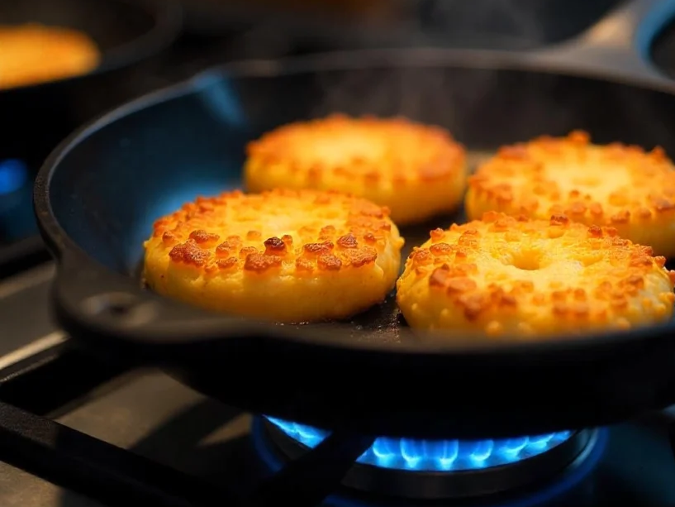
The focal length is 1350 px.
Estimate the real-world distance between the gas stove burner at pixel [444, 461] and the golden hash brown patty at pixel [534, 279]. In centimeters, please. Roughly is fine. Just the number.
7
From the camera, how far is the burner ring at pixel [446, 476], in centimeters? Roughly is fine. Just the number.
42
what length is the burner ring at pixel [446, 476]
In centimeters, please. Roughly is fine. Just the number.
9
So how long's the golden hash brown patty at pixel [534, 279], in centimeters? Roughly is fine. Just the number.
9
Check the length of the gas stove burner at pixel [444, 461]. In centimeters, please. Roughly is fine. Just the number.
9
